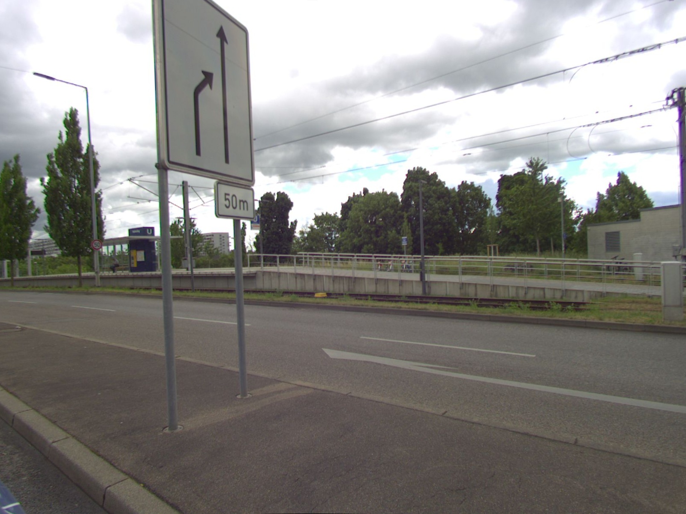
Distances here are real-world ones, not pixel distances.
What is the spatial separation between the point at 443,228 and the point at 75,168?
106 feet

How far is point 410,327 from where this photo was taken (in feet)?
30.8

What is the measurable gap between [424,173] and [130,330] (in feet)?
138

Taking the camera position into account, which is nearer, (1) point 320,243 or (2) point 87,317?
(2) point 87,317

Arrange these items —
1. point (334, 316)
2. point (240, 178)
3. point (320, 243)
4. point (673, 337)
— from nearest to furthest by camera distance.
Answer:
1. point (240, 178)
2. point (673, 337)
3. point (334, 316)
4. point (320, 243)

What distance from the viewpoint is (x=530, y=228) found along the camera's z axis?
32.5 m

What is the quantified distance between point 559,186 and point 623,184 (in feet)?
54.8

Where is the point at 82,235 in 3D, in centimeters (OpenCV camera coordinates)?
(-1551, -122, 2447)

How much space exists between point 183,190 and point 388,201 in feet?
75.0

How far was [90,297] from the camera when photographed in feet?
63.9

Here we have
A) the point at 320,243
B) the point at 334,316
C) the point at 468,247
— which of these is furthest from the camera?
the point at 468,247

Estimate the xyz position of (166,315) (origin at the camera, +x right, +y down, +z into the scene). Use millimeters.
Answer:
(-5036, 1641, 11903)

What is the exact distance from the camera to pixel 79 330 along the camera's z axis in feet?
31.2

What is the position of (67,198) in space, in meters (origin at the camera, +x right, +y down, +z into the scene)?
(-16.05, -3.34, 23.94)

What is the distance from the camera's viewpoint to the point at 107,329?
9613mm

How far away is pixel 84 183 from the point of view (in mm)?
24736

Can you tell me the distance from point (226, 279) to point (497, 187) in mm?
31756

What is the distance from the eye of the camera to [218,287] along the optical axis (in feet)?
84.8

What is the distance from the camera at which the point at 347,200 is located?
51.5 meters

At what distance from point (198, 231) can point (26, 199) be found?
22380 mm

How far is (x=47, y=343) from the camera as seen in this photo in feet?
23.3

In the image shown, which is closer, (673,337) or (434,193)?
(673,337)
